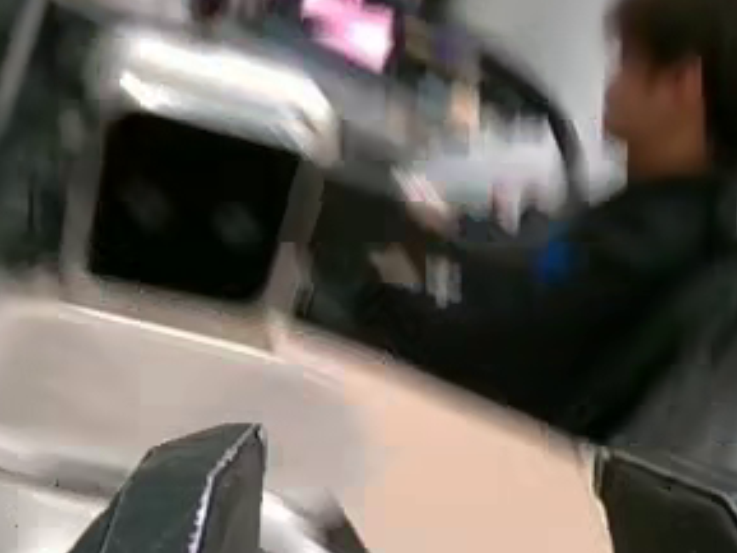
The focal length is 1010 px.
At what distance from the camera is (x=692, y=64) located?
3.819 ft

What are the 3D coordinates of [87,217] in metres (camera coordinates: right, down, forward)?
(-0.052, -0.011, 0.189)

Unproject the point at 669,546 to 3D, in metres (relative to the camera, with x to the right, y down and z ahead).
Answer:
(0.025, 0.023, 0.082)

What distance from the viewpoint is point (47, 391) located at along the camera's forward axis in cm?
16.7

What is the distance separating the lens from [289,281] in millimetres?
200

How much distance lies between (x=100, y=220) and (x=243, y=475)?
11.6cm

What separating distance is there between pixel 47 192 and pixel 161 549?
15.3 centimetres

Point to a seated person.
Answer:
(692,177)

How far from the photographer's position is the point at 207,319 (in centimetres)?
19.4

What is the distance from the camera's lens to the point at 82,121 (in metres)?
0.18

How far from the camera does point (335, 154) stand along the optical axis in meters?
0.20

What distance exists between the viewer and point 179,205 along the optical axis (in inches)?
7.47

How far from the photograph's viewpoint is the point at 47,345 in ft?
0.56

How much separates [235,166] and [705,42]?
1.07 metres
